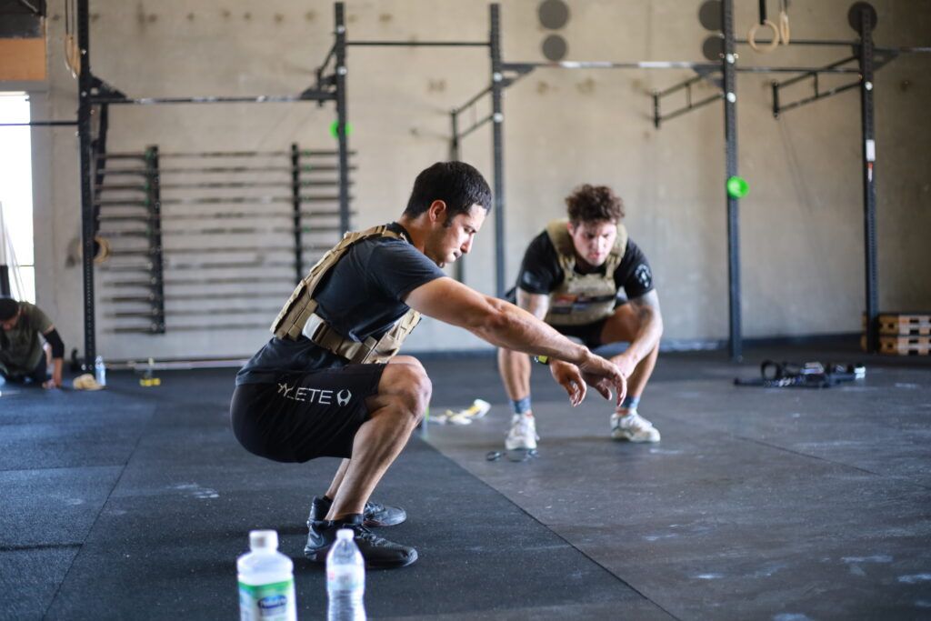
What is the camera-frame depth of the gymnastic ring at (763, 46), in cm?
675.2
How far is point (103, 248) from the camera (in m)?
7.895
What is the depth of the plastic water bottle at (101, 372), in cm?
673.4
